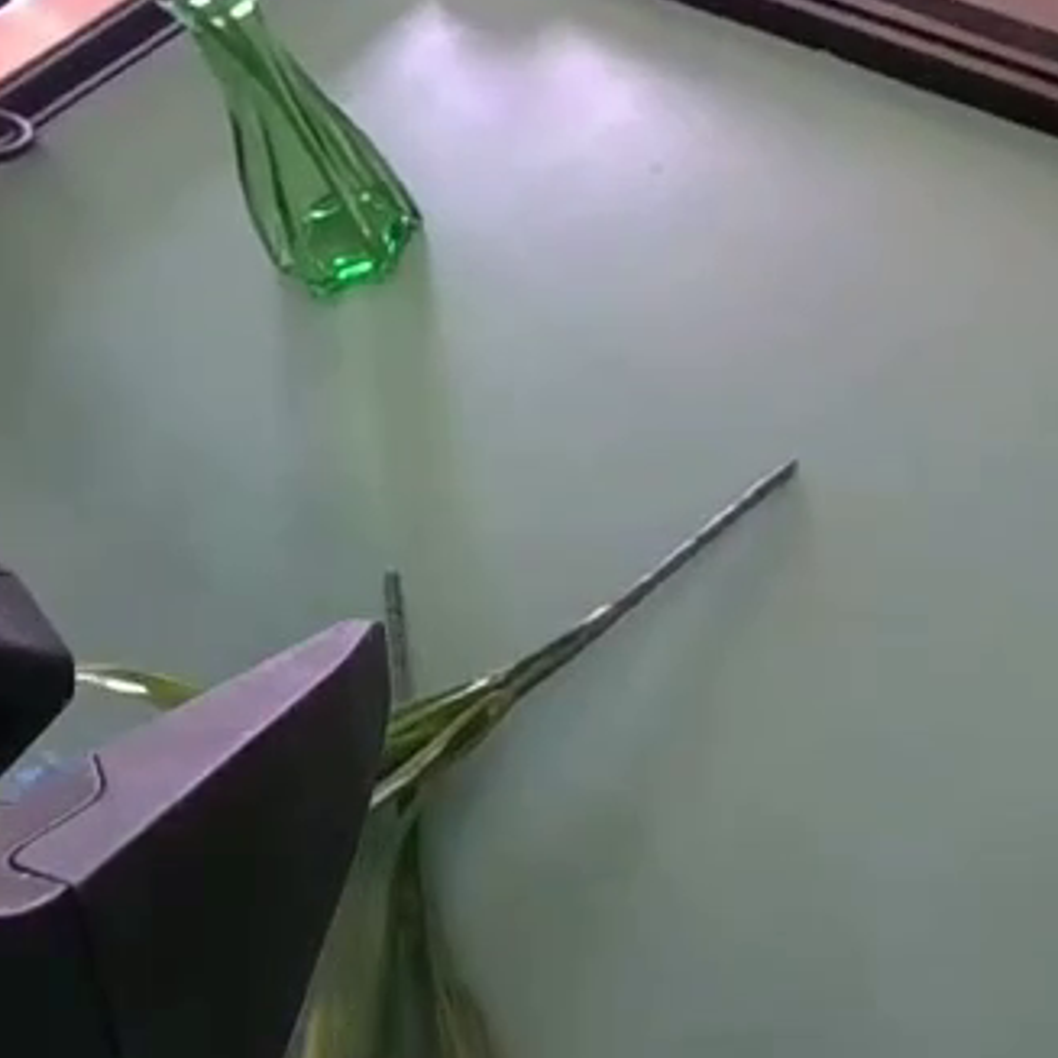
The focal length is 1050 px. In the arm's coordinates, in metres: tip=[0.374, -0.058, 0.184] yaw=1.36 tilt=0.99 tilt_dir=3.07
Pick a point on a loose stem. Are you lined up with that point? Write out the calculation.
Loose stem: pixel (603, 622)
Going straight down, the gripper lands at: (862, 997)
Offset right in the picture: about -0.071 m
Offset up in the picture: about 0.111 m
Picture right, in the arm's axes = (cos(yaw), sin(yaw)) = (cos(1.36), sin(1.36)) = (0.209, 0.978)
Picture up, in the arm's axes = (-sin(yaw), cos(yaw)) = (-0.978, 0.209)
Move = offset right * picture right + offset up * picture up = -0.071 * (0.209, 0.978) + 0.111 * (-0.978, 0.209) = (-0.123, -0.046) m
New position = tip + move = (0.374, -0.058) + (-0.123, -0.046) = (0.251, -0.104) m
Distance to move = sqrt((-0.123)^2 + (-0.046)^2) = 0.131 m
Lined up (within 0.02 m)? 0.131 >= 0.02, so no
